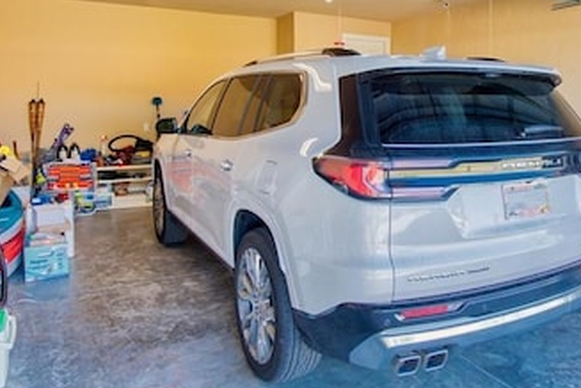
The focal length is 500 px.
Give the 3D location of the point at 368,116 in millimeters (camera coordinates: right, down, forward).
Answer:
(319, -313, 1976)

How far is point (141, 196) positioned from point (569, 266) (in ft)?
20.1

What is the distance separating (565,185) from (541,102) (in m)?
0.42

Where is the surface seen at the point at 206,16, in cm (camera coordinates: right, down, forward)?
(-132, -287, 808)

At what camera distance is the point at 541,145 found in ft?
6.85

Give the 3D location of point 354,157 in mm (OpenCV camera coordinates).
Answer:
(252, -143, 1912)

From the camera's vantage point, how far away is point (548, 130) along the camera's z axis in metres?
2.16

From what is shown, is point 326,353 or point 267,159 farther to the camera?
point 267,159

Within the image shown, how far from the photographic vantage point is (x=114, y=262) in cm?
477

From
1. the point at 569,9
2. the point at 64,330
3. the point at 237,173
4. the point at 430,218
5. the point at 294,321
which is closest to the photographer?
the point at 430,218

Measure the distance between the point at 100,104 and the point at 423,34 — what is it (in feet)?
16.5

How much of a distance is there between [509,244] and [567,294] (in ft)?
1.42

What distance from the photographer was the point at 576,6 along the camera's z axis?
497 cm

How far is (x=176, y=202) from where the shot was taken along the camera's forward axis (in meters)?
4.52

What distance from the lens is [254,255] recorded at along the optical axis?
2667mm

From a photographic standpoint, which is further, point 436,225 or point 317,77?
point 317,77

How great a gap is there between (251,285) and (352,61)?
129 centimetres

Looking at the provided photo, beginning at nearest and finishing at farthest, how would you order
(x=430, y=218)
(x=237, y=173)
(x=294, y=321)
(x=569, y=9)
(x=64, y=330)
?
(x=430, y=218), (x=294, y=321), (x=237, y=173), (x=64, y=330), (x=569, y=9)

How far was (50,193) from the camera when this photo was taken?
18.2 ft

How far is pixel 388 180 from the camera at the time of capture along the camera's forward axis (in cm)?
185

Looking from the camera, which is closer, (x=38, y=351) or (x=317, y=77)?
(x=317, y=77)

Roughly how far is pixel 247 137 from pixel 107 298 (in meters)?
1.79

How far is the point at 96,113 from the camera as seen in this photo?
26.0 feet
